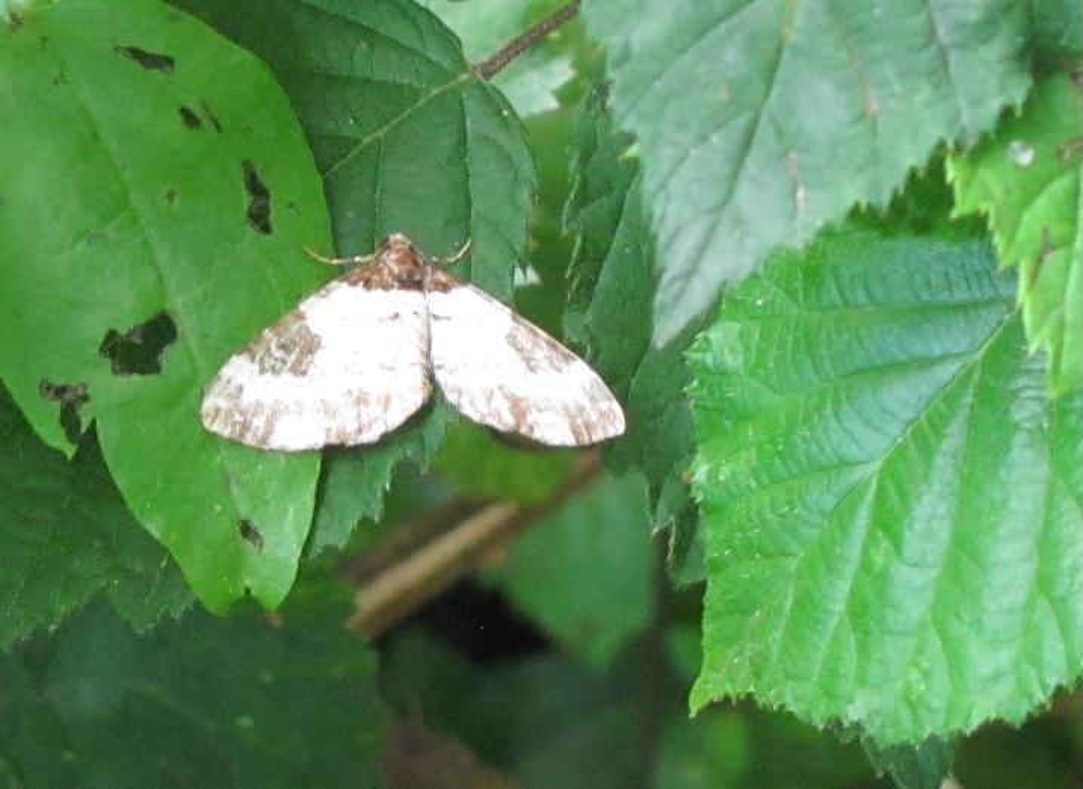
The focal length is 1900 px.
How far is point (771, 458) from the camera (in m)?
0.13
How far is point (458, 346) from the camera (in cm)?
14.4
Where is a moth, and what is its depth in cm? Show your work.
Location: (401, 363)
Opposite edges: (225, 363), (600, 378)
Apparent span = sqrt((600 - 225)^2 + (378 - 363)^2) = 375 px
Physical span: about 2.8 cm
Depth = focal length * physical span / apparent span = 1900 * 2.8 / 375 = 14.2 cm
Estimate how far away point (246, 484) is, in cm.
13.0
